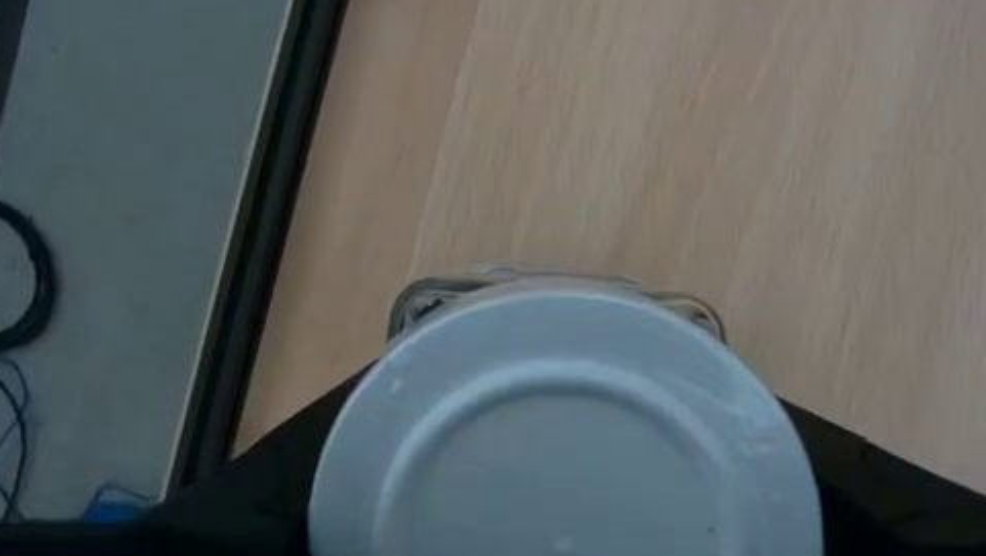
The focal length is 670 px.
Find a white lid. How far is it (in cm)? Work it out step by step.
Location: (566, 483)
Edges: (320, 459), (806, 459)
Span in the image = 806 - 320 = 486 px
Actual span ≈ 4.7 cm
Depth = focal length · actual span / span in the image = 670 · 4.7 / 486 = 6.5 cm
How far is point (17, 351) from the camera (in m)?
1.204
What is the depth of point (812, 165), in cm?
16.3
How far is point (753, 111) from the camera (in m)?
0.166
